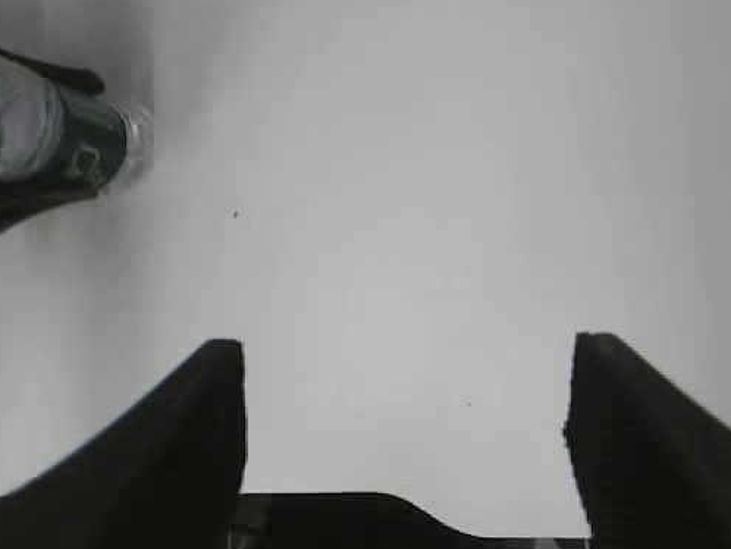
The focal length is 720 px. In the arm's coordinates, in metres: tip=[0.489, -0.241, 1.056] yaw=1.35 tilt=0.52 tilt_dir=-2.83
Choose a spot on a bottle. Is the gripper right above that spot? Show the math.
Bottle: pixel (8, 118)
Spot straight below the gripper: (544, 292)
Offset right in the picture ~ -0.226 m
Offset up in the picture ~ 0.083 m
Picture right, in the arm's axes = (cos(yaw), sin(yaw)) = (cos(1.35), sin(1.35)) = (0.219, 0.976)
Picture up, in the arm's axes = (-sin(yaw), cos(yaw)) = (-0.976, 0.219)
Move = offset right * picture right + offset up * picture up = -0.226 * (0.219, 0.976) + 0.083 * (-0.976, 0.219) = (-0.131, -0.202) m
Target = tip + move = (0.489, -0.241) + (-0.131, -0.202) = (0.358, -0.443) m
Length of the move = sqrt((-0.131)**2 + (-0.202)**2) = 0.241 m
Lined up (within 0.02 m)? 0.241 >= 0.02, so no
